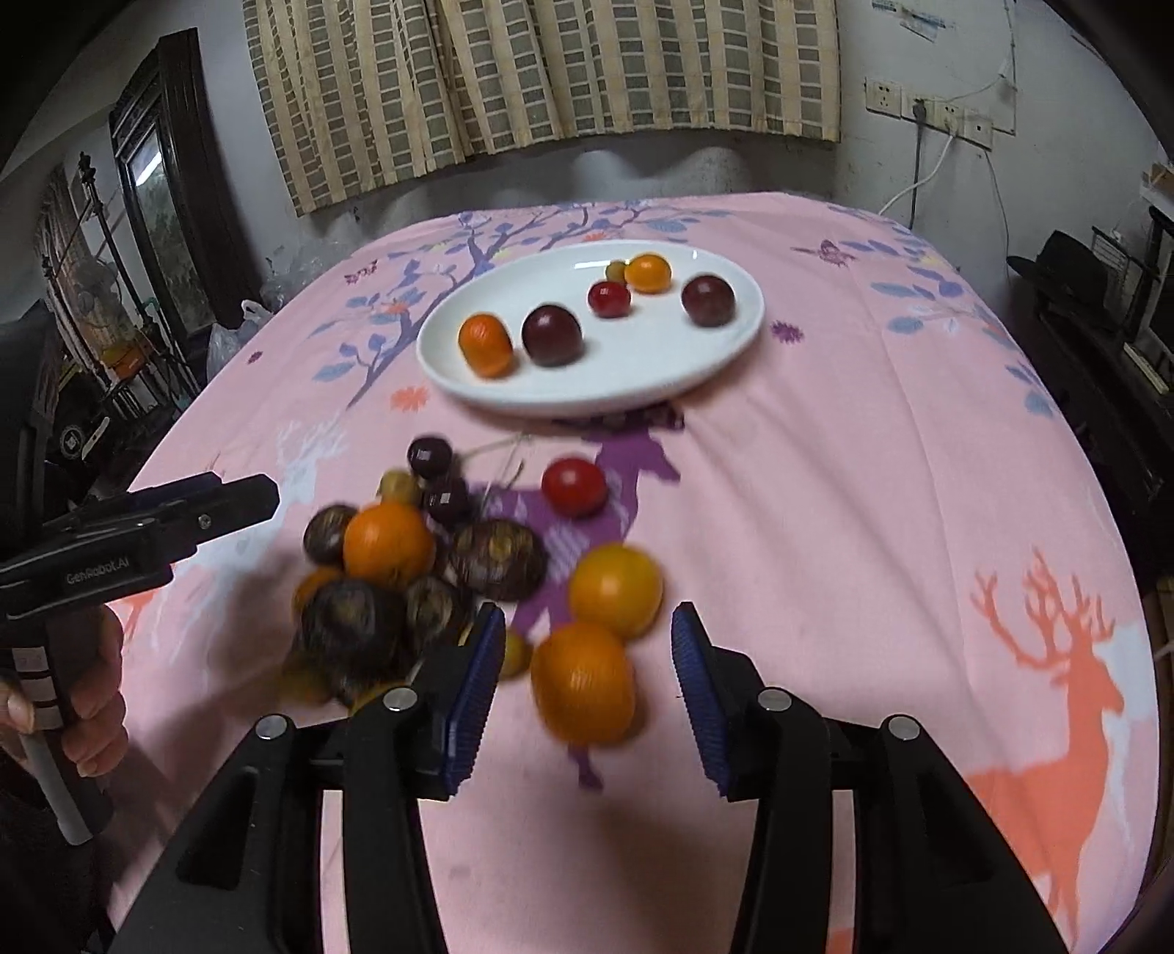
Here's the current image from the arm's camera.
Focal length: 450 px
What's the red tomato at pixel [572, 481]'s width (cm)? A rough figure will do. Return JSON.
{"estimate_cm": 3}

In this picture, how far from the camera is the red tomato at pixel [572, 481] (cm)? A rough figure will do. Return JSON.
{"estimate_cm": 21}

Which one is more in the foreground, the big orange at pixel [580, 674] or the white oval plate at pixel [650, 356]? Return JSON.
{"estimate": "big orange"}

